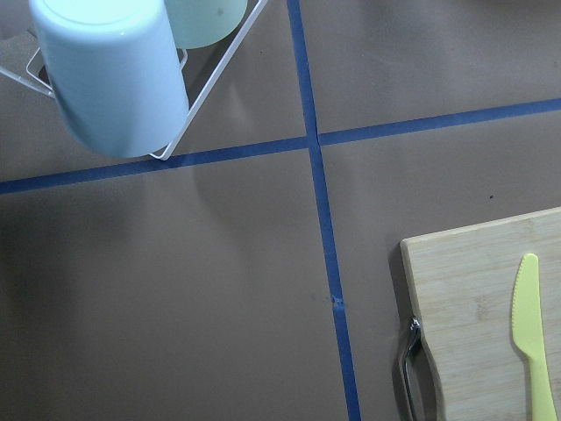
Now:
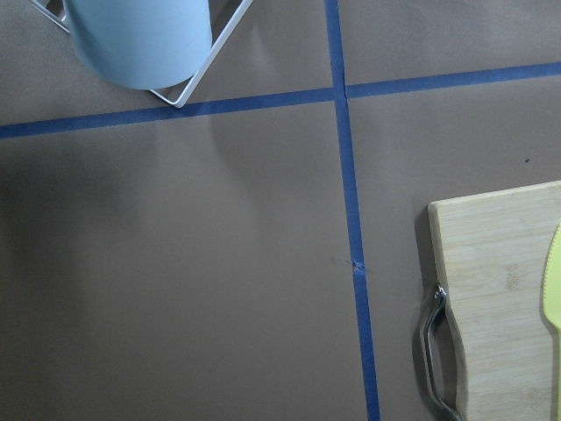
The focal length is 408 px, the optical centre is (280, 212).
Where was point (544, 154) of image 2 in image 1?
[507, 190]
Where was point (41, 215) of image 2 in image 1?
[38, 264]
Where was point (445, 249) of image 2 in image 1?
[417, 284]
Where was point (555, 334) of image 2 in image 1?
[526, 361]
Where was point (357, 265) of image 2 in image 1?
[336, 301]
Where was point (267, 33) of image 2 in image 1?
[244, 89]
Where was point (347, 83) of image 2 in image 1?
[319, 132]
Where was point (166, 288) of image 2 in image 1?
[156, 330]
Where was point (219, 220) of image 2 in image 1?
[205, 263]
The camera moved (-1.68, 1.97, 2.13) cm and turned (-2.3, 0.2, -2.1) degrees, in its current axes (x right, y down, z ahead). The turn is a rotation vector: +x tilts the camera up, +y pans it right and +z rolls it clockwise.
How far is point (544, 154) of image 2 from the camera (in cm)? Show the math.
Same point in image 1: (507, 190)
Lens distortion: small
With the camera's turn undone = (507, 190) rotated by (2.3, -0.2, 2.1) degrees = (507, 182)
Shift in x = 507 - 544 = -37 px
Pixels from centre = 507 - 280 = 227 px
Depth = (focal length × move right - pixels from centre × move ahead) / shift = (408 × (-1.68) - 227 × 2.13) / (-37) = (-685.44 - 483.51) / (-37) = -1168.95 / (-37) = 31.6 cm
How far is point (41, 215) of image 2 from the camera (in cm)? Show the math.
Same point in image 1: (38, 264)
Lens distortion: small
With the camera's turn undone = (38, 264) rotated by (2.3, -0.2, 2.1) degrees = (36, 239)
Shift in y = 239 - 215 = 24 px
Pixels from centre = 239 - 212 = 27 px
Depth = (focal length × move down - pixels from centre × move ahead) / shift = (408 × 1.97 - 27 × 2.13) / 24 = (803.76 - 57.51) / 24 = 746.25 / 24 = 31.1 cm
